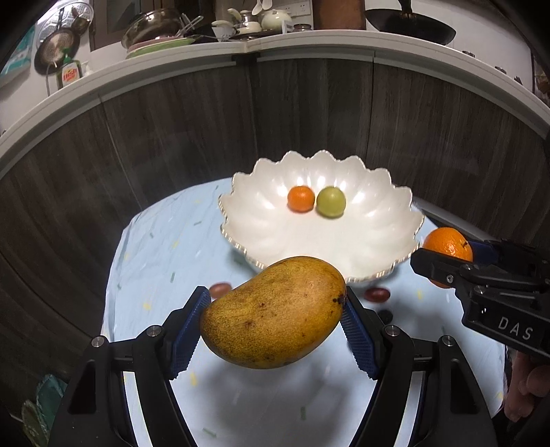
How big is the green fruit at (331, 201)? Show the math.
Real size ~ 4.9 cm
Edge pixels: (331, 186), (331, 217)
Apparent size = 217 - 186 = 31 px
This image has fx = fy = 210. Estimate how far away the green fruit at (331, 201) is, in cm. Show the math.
Distance = focal length * real size / apparent size = 210 * 4.9 / 31 = 33.2 cm
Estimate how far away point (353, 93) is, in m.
0.391
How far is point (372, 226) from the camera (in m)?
0.309
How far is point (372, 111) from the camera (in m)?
0.391
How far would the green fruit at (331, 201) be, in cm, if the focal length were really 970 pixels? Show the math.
Distance = focal length * real size / apparent size = 970 * 4.9 / 31 = 153.3 cm
